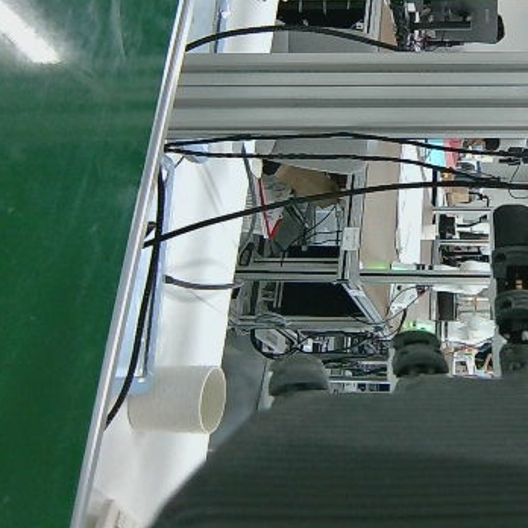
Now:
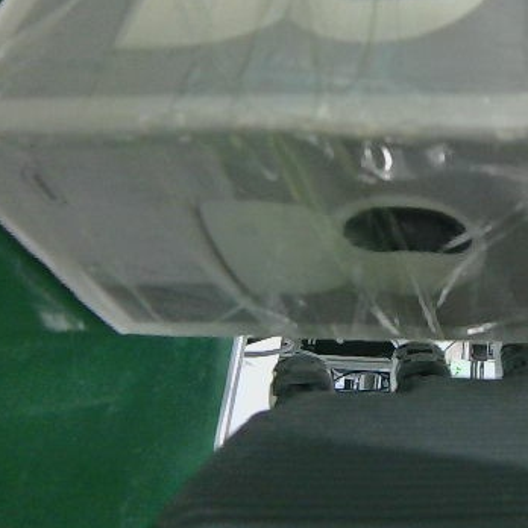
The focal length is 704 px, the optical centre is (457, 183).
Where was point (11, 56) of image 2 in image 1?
out of view
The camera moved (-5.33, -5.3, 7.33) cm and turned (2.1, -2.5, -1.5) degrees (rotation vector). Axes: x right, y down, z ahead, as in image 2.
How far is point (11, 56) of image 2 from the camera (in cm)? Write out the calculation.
In image 1: out of view, so can't triangulate
Depth ≈ 15.8 cm
